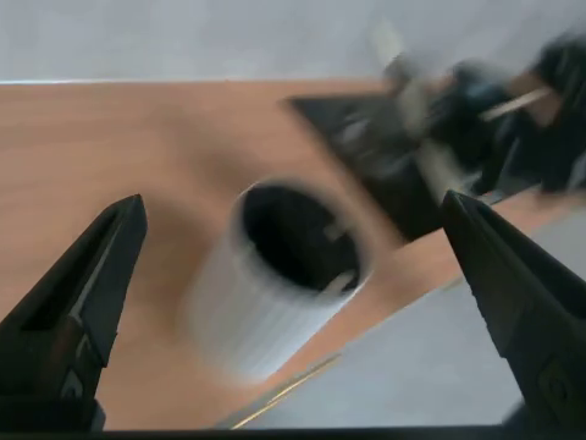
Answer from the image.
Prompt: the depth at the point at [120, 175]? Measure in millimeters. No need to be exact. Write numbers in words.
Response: Five hundred eighty-two millimetres

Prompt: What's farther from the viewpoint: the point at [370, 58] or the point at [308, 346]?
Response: The point at [370, 58]

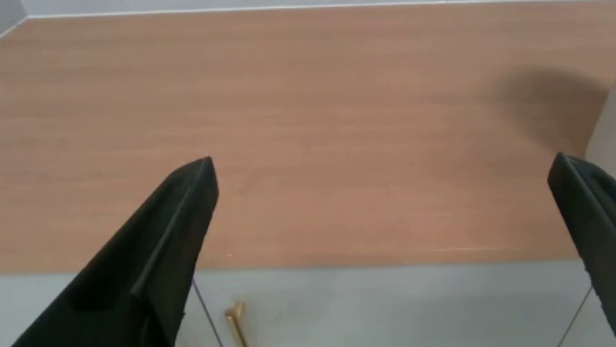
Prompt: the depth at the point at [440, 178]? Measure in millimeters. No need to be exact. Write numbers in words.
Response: Four hundred fifty-three millimetres

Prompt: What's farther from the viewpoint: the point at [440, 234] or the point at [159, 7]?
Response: The point at [159, 7]

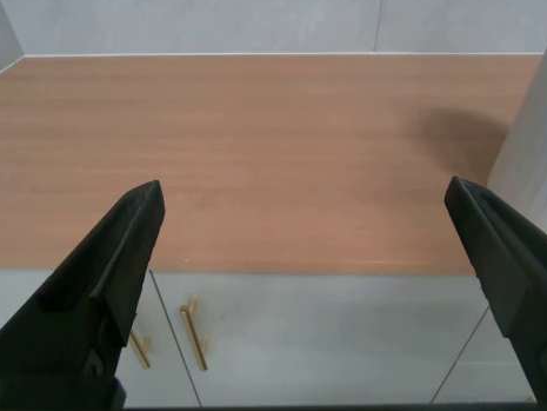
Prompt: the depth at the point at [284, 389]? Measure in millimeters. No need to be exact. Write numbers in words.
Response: Six hundred fifty-one millimetres

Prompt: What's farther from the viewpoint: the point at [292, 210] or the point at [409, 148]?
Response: The point at [409, 148]

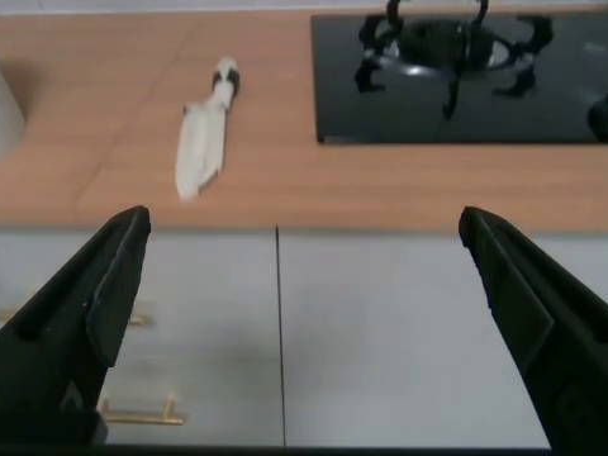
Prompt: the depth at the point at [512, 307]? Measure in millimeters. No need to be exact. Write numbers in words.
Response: One hundred two millimetres

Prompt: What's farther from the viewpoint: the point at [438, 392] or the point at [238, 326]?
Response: The point at [438, 392]

